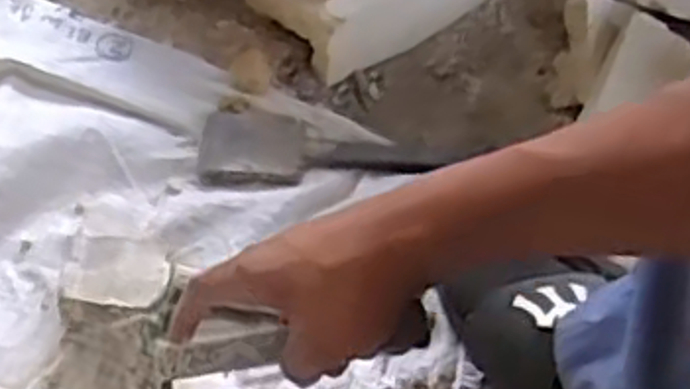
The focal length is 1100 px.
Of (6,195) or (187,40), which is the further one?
(187,40)

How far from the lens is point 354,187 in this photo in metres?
0.847

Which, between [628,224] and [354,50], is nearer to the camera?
[628,224]

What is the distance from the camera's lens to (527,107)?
92.8cm

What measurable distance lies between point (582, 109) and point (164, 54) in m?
0.338

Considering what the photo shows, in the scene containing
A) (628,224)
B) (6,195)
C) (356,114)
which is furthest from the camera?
(356,114)

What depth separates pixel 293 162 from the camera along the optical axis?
0.843 meters

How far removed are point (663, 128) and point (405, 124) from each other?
494 mm

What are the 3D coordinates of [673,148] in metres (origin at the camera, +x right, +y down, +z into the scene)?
(0.119, -0.017, 0.415)

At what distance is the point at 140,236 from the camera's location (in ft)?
2.672

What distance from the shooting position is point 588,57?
2.953ft

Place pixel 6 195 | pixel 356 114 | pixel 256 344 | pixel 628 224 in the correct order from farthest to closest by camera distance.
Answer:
pixel 356 114 → pixel 6 195 → pixel 256 344 → pixel 628 224

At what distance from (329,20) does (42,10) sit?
25.3cm

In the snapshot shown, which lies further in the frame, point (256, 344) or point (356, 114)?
point (356, 114)

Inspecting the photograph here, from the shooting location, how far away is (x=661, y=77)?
34.38 inches

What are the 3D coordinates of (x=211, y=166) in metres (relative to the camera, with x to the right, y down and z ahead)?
(-0.103, -0.022, 0.844)

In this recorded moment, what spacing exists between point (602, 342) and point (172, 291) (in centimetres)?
28.4

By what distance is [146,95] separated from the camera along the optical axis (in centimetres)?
87.4

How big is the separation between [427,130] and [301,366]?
0.410 meters

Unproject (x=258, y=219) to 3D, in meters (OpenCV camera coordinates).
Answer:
(-0.065, 0.018, 0.820)

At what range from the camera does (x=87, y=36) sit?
2.924 feet

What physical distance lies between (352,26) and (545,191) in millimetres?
429

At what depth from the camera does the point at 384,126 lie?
897 mm
